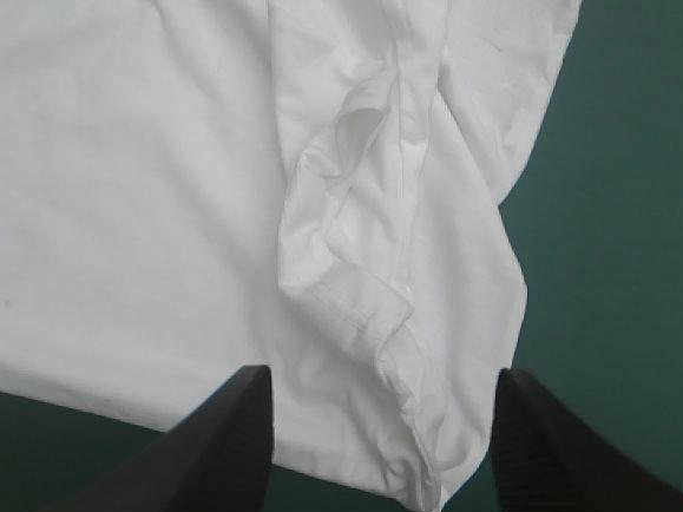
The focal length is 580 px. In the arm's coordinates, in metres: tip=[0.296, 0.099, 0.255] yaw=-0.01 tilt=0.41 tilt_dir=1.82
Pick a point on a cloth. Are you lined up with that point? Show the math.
Cloth: pixel (244, 182)
Going straight down, the gripper lands at: (413, 331)
Offset right in the image ≈ -0.089 m
Offset up in the image ≈ 0.074 m
Image right, in the arm's axes = (cos(yaw), sin(yaw)) = (cos(-0.01), sin(-0.01)) = (1.000, -0.010)
Image up, in the arm's axes = (-sin(yaw), cos(yaw)) = (0.010, 1.000)
Move = offset right × image right + offset up × image up = -0.089 × (1.000, -0.010) + 0.074 × (0.010, 1.000) = (-0.088, 0.075) m
Goal = tip + move = (0.296, 0.099) + (-0.088, 0.075) = (0.208, 0.174) m
Length of the move = √((-0.088)² + 0.075²) = 0.116 m
Lined up (within 0.02 m)? 0.116 ≥ 0.02, so no
